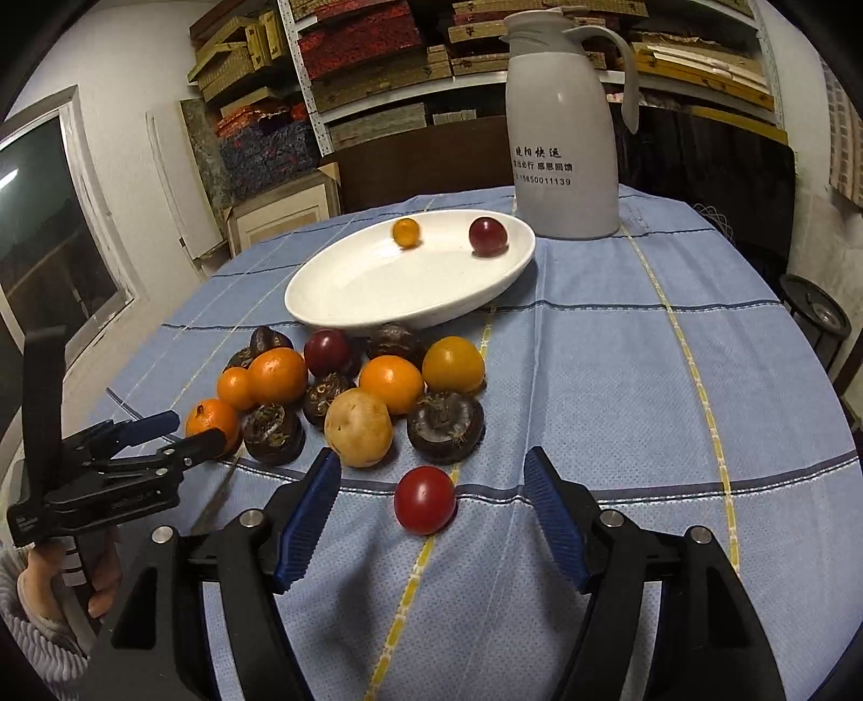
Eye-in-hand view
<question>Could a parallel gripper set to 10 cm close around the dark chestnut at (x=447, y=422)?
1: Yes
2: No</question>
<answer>1</answer>
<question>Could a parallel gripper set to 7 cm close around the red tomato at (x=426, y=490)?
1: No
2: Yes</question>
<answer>2</answer>
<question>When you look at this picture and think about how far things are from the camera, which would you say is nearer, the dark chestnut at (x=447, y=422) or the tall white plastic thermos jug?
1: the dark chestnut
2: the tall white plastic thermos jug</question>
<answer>1</answer>
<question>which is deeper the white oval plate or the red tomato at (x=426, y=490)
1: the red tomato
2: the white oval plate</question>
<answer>2</answer>
